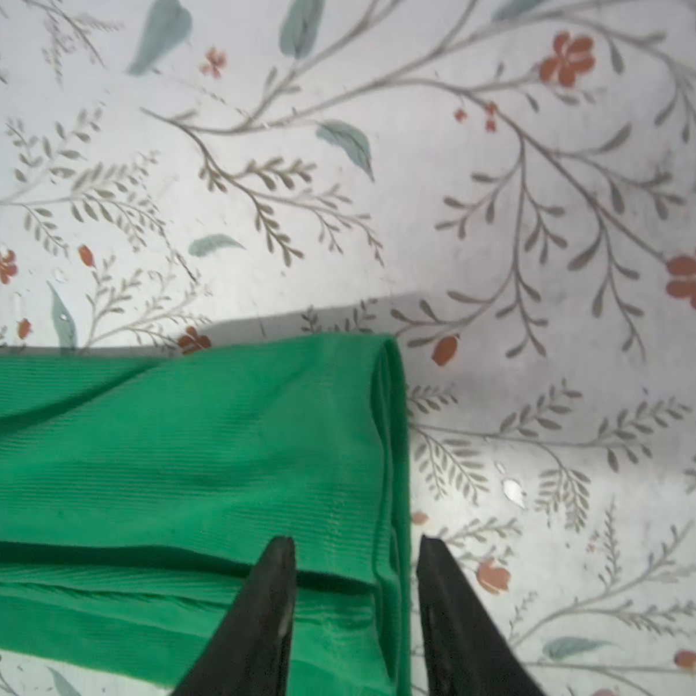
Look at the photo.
remaining TCP advance to the ribbed green cloth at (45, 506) - 2.2 inches
lateral move to align with the ribbed green cloth - 5.1 inches to the left
